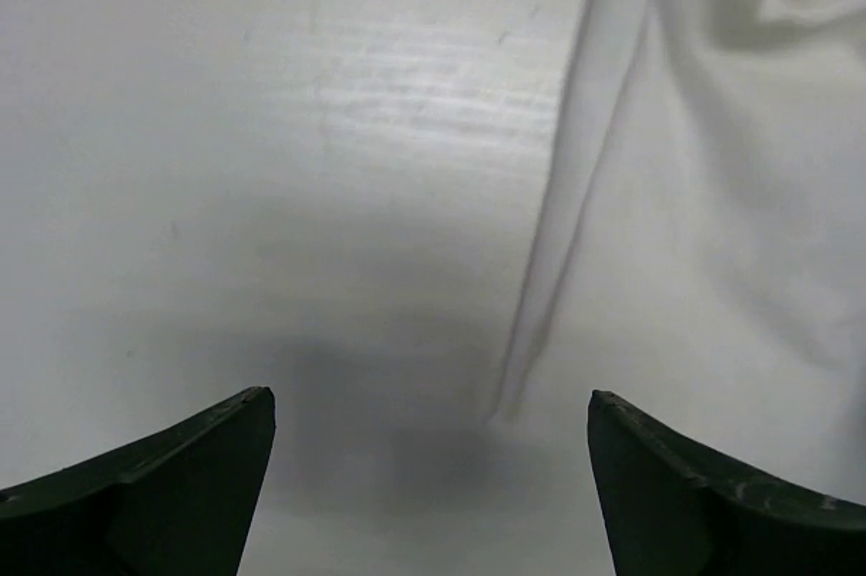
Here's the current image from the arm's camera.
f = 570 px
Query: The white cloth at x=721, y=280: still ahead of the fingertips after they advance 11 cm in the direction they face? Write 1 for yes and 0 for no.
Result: 0
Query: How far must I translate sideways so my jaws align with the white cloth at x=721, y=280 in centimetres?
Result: 11.2 right
